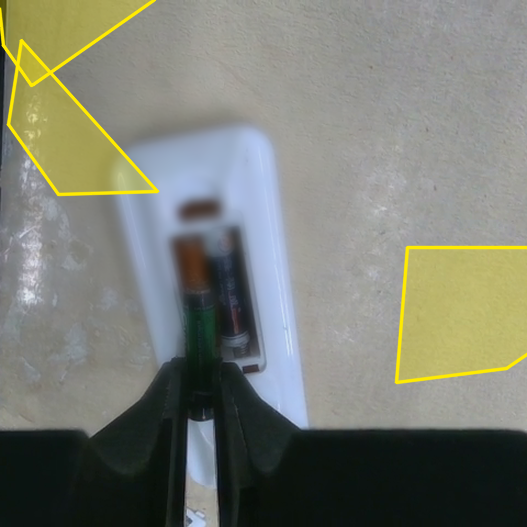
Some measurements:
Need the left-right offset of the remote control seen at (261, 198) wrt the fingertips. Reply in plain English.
I'd say 1.8 cm to the right.
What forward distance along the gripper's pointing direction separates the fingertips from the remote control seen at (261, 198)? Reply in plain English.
Close to 2.9 cm.
